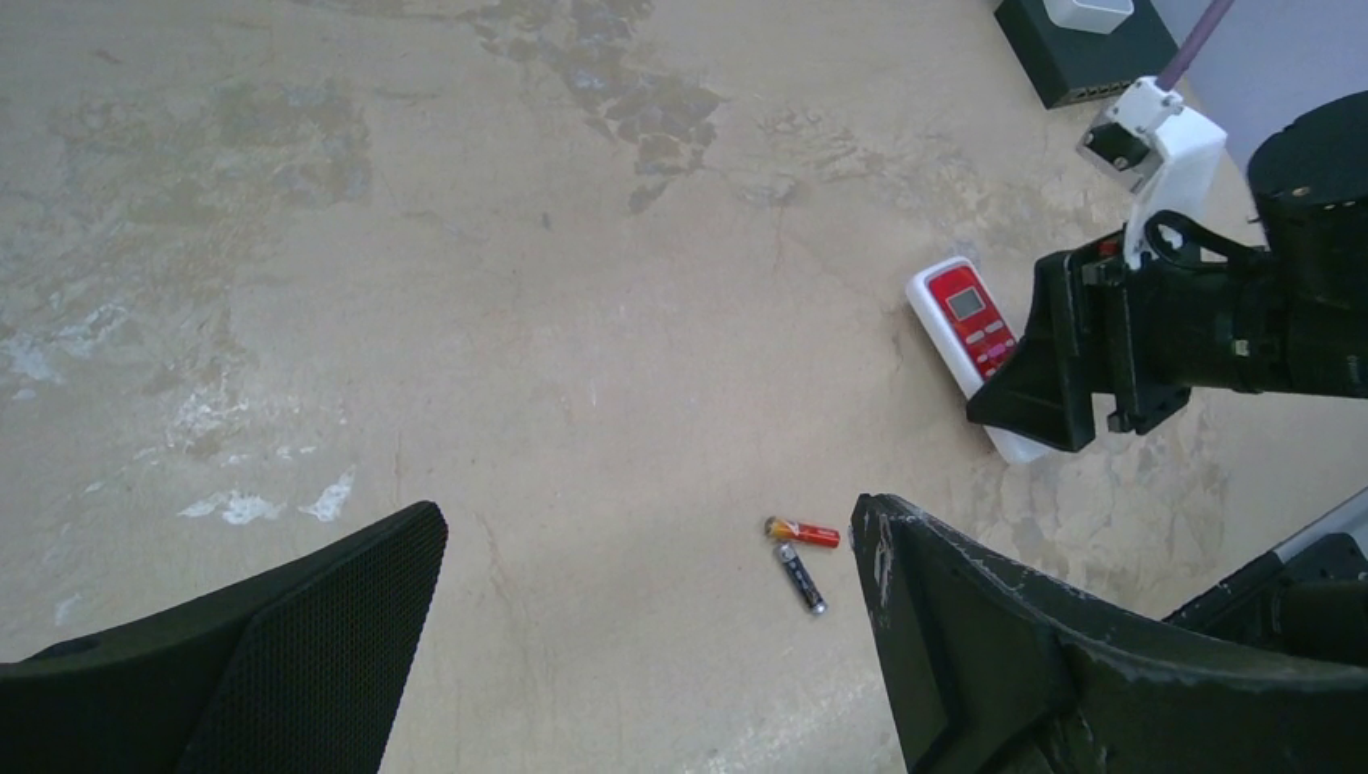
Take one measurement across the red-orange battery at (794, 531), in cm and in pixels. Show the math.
Actual size ≈ 4.5 cm
Edges: (764, 525), (839, 541)
Apparent size = √((839 - 764)² + (541 - 525)²) = 77 px
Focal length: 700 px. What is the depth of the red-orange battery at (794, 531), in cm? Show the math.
Depth = focal length · actual size / apparent size = 700 · 4.5 / 77 = 40.9 cm
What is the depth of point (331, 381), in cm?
34.8
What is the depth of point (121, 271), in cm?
33.4
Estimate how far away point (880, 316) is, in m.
0.459
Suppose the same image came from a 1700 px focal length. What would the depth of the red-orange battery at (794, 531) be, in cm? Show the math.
Depth = focal length · actual size / apparent size = 1700 · 4.5 / 77 = 99.4 cm
